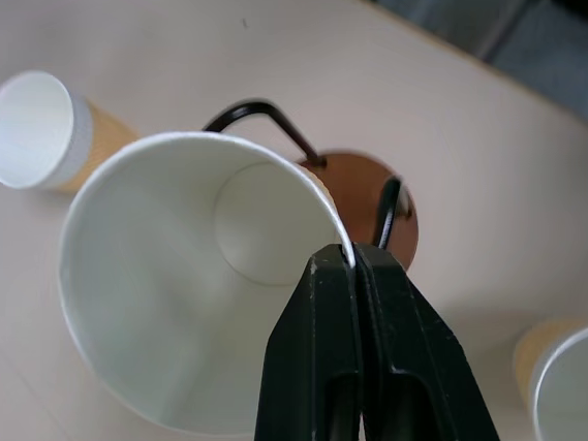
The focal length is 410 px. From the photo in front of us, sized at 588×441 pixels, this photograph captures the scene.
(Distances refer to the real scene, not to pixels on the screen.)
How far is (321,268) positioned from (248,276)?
3.86 inches

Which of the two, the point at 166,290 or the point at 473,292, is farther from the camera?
the point at 473,292

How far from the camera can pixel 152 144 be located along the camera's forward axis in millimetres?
90

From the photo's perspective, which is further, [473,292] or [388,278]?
[473,292]

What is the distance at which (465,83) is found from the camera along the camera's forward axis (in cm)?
26.4

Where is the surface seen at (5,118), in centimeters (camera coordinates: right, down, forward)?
(-18.1, -6.4, 25.6)

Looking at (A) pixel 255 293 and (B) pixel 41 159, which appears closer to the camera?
(A) pixel 255 293

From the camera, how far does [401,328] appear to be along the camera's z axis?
0.065 meters

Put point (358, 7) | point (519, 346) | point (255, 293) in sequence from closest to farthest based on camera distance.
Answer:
point (255, 293)
point (519, 346)
point (358, 7)

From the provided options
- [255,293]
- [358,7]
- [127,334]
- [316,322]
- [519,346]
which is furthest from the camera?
[358,7]

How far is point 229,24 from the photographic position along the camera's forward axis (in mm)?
314

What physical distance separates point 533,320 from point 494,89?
0.147m

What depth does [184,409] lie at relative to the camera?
0.105 meters

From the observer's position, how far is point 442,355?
0.062 metres

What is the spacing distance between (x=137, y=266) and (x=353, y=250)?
0.070 m

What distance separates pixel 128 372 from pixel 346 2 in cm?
28.4

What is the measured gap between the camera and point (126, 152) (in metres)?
0.091

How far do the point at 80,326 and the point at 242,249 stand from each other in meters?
0.075

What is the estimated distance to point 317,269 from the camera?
7.7 cm

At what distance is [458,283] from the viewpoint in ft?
0.821

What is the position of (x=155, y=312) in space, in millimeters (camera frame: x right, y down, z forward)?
(-43, 28, 126)

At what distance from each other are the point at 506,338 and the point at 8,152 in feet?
1.069

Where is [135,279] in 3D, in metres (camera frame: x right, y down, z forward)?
(-0.047, 0.018, 0.121)
